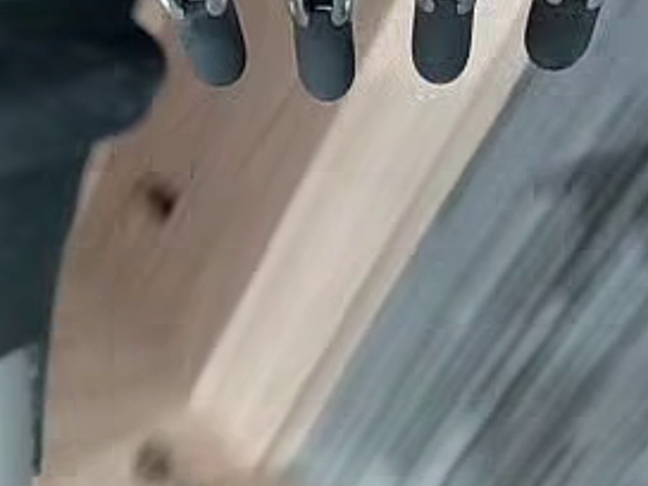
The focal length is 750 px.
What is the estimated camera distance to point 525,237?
641mm

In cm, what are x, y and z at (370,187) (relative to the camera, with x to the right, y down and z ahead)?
(4.0, -4.9, 65.5)

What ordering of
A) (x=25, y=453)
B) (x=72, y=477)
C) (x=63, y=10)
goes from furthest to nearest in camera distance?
(x=72, y=477)
(x=25, y=453)
(x=63, y=10)

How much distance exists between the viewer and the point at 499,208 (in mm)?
654

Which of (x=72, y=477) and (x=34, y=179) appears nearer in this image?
(x=34, y=179)

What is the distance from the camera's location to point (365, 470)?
72.9 centimetres

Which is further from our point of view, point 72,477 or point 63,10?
point 72,477

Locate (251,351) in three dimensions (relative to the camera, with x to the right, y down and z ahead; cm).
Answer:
(-7.1, 10.5, 73.0)

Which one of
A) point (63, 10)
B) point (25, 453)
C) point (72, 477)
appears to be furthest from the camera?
point (72, 477)

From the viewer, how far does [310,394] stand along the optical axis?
2.384ft

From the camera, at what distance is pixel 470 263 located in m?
0.67

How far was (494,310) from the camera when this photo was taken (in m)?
0.66

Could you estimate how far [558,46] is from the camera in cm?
18.3

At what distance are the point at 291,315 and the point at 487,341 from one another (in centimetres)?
17.9

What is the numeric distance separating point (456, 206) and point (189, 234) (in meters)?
0.27

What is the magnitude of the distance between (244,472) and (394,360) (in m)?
0.17

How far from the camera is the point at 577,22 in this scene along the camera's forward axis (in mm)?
173

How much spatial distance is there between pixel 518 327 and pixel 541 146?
155mm

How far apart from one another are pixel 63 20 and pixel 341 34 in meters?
0.14

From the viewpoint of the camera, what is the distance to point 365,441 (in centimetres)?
72.8

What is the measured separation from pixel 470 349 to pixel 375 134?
8.17 inches

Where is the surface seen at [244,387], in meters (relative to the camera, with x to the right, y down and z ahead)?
(-0.079, 0.141, 0.736)
